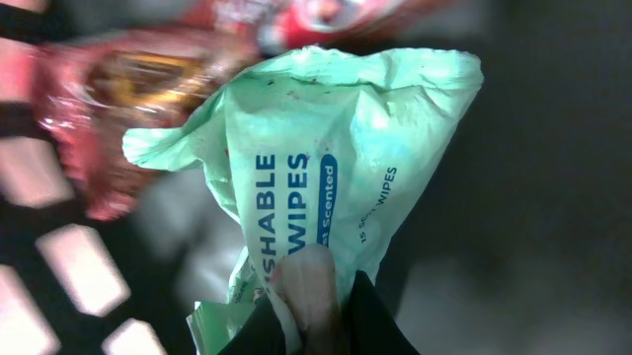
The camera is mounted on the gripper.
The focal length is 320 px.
distance camera the red snack bag at pixel (118,108)
Use cm. Roughly is fine. Leave out the unit. 9
Pixel (569,298): less than 20 cm from camera? Write 1 for yes and 0 for no. 1
depth from camera for pixel (305,82)
Use cm. Roughly is fine. Leave out the unit. 8
Depth to pixel (87,57), please. Use cm. Roughly is fine. Leave out the unit. 8
Depth to pixel (449,116), please. Use cm. Roughly is fine. Leave out the unit. 8
Please report the distance between the lens and pixel (373,198). Use cm. Roughly is fine. Leave out the unit. 8
Let me know the depth of pixel (15,119). Use cm. Roughly is fine. Leave out the unit. 9
Depth reading at pixel (429,332)? Use cm. Roughly is fine. Leave out the unit. 11
